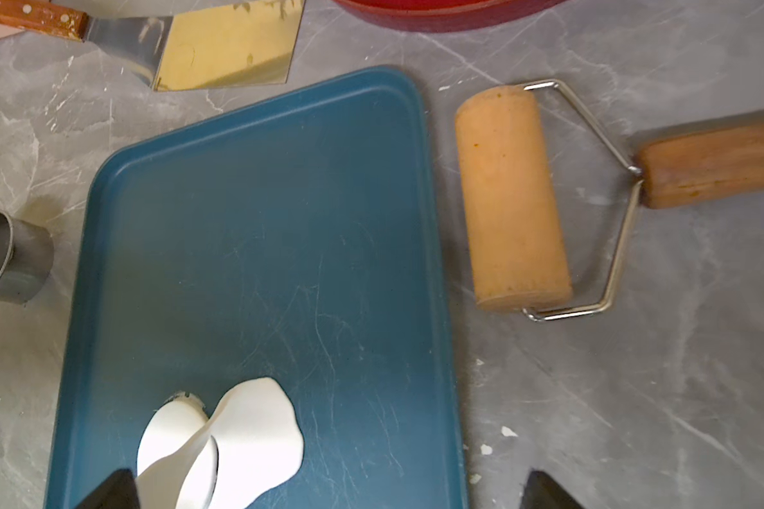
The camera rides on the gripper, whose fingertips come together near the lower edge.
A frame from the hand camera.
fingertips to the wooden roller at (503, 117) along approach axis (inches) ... 5.6
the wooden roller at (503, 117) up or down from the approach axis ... up
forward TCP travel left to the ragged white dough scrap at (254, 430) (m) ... 0.113
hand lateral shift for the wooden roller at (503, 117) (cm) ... right: 8.2
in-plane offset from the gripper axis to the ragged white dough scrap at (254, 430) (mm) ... left: 39, then down: 108
